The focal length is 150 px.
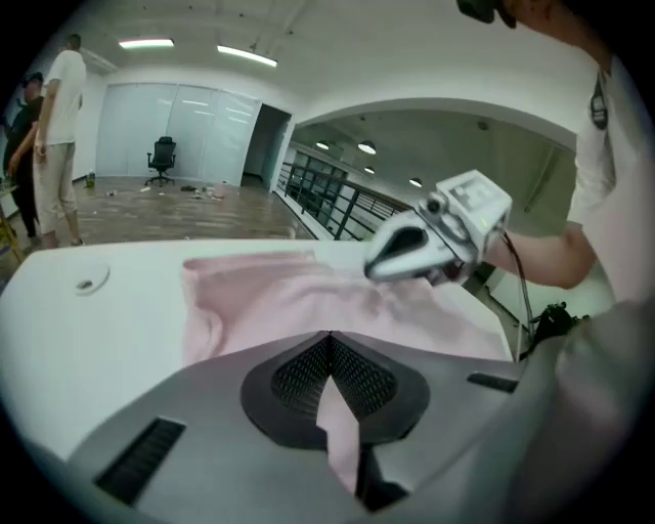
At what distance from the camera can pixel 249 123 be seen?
123.75 inches

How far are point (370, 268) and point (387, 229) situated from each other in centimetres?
5.4

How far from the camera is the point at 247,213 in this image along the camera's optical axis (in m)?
2.821

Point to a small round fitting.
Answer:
[92, 281]

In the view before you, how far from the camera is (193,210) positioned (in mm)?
2230

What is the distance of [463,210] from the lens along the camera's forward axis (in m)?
0.131

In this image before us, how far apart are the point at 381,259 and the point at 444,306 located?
45.5cm

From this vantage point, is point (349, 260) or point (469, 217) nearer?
point (469, 217)

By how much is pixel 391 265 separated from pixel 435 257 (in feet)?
0.157

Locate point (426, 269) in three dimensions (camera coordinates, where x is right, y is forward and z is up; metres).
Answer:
(0.101, 0.144, -0.012)

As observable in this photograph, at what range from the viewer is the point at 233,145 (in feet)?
10.766

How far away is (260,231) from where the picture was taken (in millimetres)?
2314

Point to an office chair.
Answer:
(161,160)

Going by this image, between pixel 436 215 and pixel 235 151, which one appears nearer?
pixel 436 215

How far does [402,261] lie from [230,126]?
520.1 cm

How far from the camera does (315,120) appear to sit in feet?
8.432

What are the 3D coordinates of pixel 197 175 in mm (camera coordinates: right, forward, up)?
(-3507, 3099, 2201)

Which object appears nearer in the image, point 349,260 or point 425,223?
point 425,223

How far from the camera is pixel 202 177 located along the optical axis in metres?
3.206
